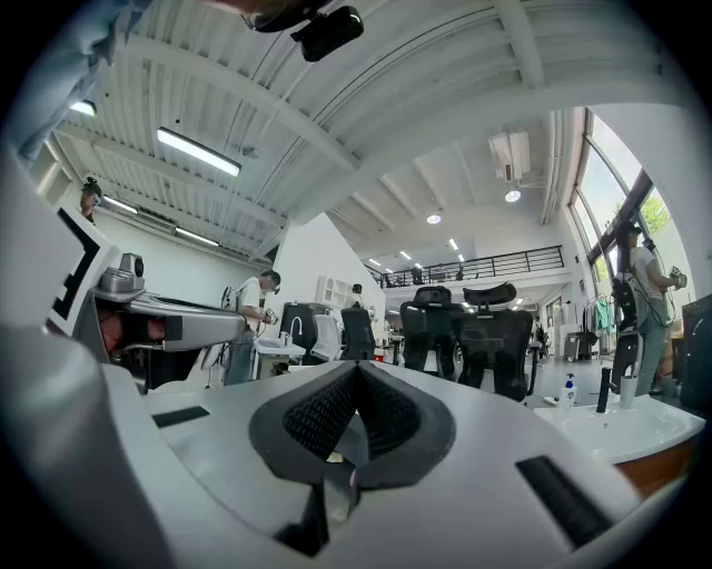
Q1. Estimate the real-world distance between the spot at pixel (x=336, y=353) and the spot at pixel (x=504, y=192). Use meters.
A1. 6.35 meters

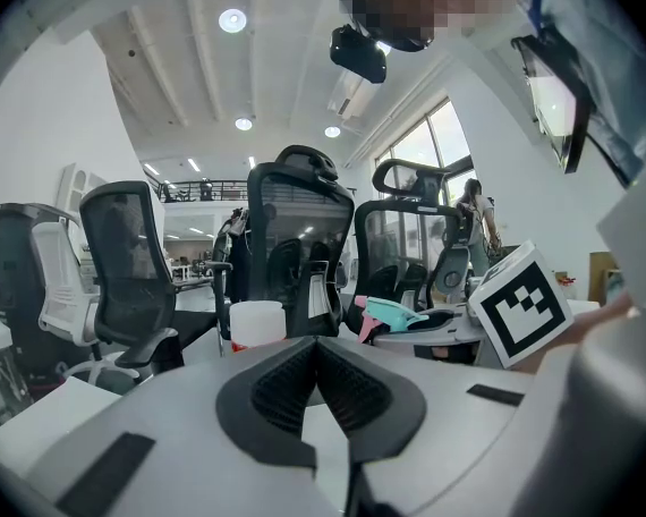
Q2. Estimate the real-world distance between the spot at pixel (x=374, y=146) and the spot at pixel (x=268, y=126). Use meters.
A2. 3.43 meters

